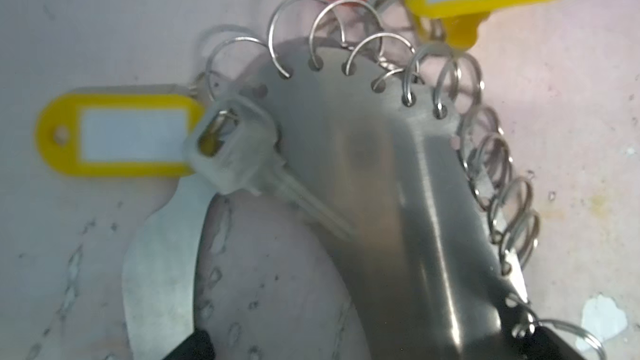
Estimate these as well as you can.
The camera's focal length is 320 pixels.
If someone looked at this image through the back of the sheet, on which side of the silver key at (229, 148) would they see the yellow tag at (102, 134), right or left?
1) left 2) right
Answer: 2)
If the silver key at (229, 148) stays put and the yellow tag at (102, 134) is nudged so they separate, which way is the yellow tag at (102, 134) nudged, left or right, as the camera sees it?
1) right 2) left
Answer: 2)
